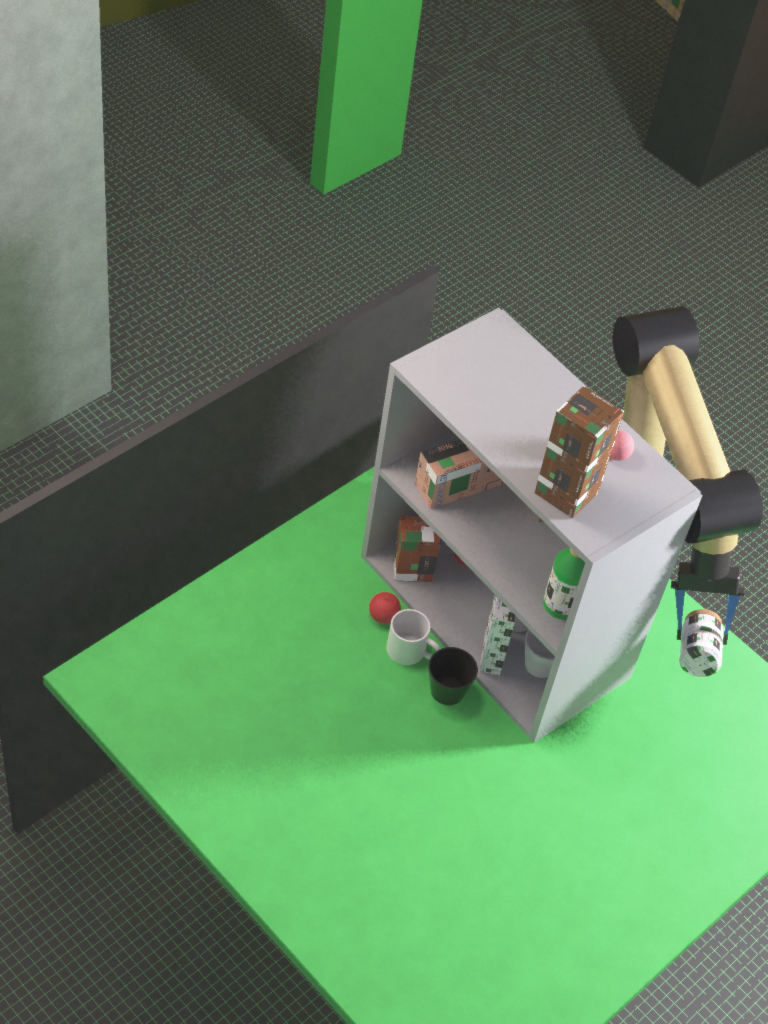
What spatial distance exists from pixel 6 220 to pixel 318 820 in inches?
65.75

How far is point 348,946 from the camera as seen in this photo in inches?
110.49

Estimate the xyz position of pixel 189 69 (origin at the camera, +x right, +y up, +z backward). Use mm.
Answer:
(-618, 1406, -5454)

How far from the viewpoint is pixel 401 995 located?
2764mm

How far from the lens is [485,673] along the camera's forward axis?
3.151 metres

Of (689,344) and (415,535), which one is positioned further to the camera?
(415,535)

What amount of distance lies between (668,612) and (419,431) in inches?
24.69

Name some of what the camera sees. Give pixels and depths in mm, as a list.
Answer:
- cup (451, 674): 3146 mm
- jar (701, 643): 2987 mm

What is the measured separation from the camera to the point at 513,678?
3.150 meters

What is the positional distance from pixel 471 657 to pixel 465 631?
0.117 meters

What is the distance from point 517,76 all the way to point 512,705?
3065 millimetres

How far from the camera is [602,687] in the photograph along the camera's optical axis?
3.123 meters

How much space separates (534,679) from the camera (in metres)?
3.154

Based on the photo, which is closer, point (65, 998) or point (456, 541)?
point (456, 541)

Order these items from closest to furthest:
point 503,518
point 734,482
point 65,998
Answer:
1. point 734,482
2. point 503,518
3. point 65,998

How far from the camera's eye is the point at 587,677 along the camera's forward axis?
3.027 meters

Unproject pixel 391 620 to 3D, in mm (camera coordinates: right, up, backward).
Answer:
(14, -198, -3127)

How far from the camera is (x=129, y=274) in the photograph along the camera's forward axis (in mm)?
4855
